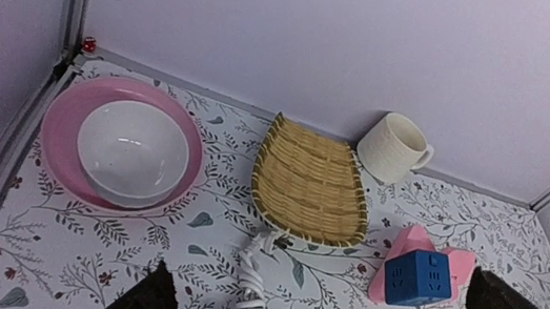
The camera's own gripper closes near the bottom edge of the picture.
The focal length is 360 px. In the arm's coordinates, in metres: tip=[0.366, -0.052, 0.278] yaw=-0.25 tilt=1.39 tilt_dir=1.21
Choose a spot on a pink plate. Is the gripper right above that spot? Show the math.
Pink plate: pixel (69, 108)
Spot straight below the gripper: below the picture
Error right in the picture ≈ -0.198 m
Error up in the picture ≈ 0.239 m
Picture right, in the arm's axes = (cos(yaw), sin(yaw)) = (cos(-0.25), sin(-0.25)) = (0.969, -0.247)
Picture up, in the arm's axes = (-sin(yaw), cos(yaw)) = (0.247, 0.969)
Move = error right × picture right + error up × picture up = -0.198 × (0.969, -0.247) + 0.239 × (0.247, 0.969) = (-0.133, 0.280) m
Goal = tip + move = (0.366, -0.052) + (-0.133, 0.280) = (0.233, 0.228) m
Distance to move = √((-0.133)² + 0.280²) = 0.310 m
Lined up (within 0.02 m)? 0.310 ≥ 0.02, so no
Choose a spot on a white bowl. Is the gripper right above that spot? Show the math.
White bowl: pixel (133, 149)
Spot straight below the gripper: below the picture
Error right in the picture ≈ -0.101 m
Error up in the picture ≈ 0.216 m
Picture right, in the arm's axes = (cos(yaw), sin(yaw)) = (cos(-0.25), sin(-0.25)) = (0.969, -0.247)
Picture up, in the arm's axes = (-sin(yaw), cos(yaw)) = (0.247, 0.969)
Move = error right × picture right + error up × picture up = -0.101 × (0.969, -0.247) + 0.216 × (0.247, 0.969) = (-0.045, 0.234) m
Goal = tip + move = (0.366, -0.052) + (-0.045, 0.234) = (0.321, 0.182) m
Distance to move = √((-0.045)² + 0.234²) = 0.238 m
Lined up (within 0.02 m)? 0.238 ≥ 0.02, so no
